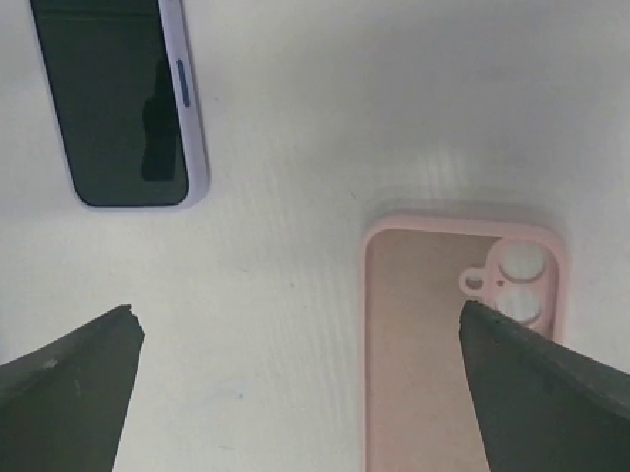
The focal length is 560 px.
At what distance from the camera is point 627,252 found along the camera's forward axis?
19.2 cm

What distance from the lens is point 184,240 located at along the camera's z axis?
0.26m

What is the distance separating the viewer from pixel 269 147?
23.2 centimetres

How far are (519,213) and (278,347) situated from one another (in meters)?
0.12

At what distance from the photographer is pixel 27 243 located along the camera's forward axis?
0.31m

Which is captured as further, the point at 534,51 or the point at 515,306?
the point at 515,306

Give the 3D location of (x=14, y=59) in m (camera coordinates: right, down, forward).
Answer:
(-0.148, -0.087, 0.271)

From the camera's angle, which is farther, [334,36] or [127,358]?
[334,36]

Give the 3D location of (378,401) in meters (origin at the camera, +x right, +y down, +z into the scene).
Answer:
(0.028, 0.074, 0.245)

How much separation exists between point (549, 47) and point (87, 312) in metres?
0.26

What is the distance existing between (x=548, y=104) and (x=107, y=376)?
0.525 feet

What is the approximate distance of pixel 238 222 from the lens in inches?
9.80

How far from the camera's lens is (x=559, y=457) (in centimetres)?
9.1

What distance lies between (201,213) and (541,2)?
0.16 metres

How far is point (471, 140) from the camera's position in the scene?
20.1 centimetres

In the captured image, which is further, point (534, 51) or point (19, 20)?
point (19, 20)

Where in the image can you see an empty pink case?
(461,387)

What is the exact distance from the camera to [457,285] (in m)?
0.22
